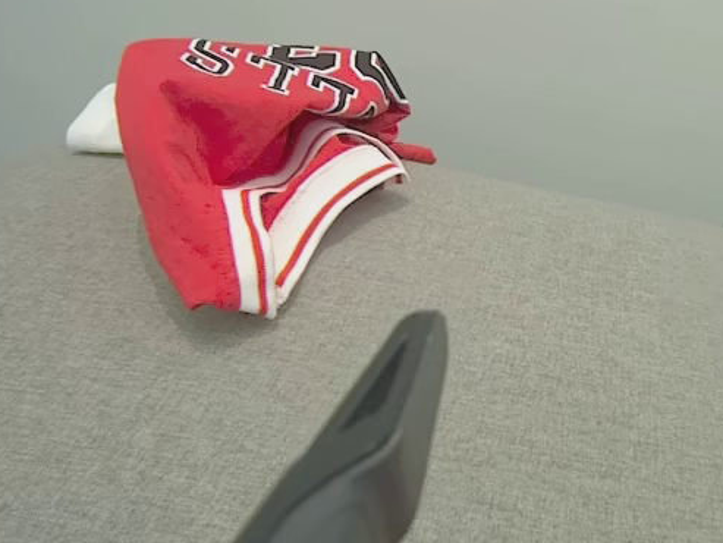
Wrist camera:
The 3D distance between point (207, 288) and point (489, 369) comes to 11.1 centimetres.
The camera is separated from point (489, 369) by 29.0 centimetres.
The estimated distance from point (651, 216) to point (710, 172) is 31.2 centimetres.
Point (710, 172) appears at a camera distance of 68.3 centimetres.
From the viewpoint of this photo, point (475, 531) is 22.9 centimetres away.
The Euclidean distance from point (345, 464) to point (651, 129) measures 68.7 centimetres.
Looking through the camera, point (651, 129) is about 68.2 centimetres away.
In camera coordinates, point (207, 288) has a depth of 29.4 centimetres.
